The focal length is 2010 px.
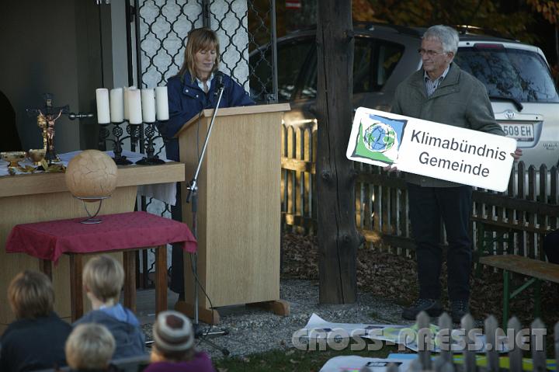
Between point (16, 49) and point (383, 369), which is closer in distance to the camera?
point (383, 369)

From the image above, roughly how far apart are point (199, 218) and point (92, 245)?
2.07 meters

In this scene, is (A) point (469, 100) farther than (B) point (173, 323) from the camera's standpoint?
Yes

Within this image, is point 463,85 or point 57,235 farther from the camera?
point 463,85

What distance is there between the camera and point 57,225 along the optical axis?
11.5 m

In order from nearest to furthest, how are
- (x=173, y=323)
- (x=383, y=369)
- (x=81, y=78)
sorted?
(x=173, y=323)
(x=383, y=369)
(x=81, y=78)

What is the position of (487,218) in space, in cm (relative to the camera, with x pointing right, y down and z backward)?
(169, 27, -1636)

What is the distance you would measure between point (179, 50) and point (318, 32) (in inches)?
96.3

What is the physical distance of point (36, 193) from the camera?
12.0 meters

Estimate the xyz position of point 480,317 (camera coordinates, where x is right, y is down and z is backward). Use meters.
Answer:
(1.38, 0.90, -13.80)

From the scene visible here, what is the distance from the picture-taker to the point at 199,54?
12883 mm

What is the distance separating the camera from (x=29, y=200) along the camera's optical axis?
39.3 feet

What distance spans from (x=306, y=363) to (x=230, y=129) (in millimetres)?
1738

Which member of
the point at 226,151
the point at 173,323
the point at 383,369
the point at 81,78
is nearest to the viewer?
the point at 173,323

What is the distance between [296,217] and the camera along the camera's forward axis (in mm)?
20406

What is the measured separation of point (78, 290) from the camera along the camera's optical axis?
10.9m

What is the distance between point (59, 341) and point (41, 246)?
2.76 m

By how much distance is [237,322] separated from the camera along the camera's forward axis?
512 inches

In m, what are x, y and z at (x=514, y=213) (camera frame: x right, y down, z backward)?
(1.86, 0.22, -15.91)

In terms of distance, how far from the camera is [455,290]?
13.4 metres

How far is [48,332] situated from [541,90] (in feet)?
33.9

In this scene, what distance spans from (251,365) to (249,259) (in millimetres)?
1572

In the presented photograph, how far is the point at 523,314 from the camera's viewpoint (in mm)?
13961
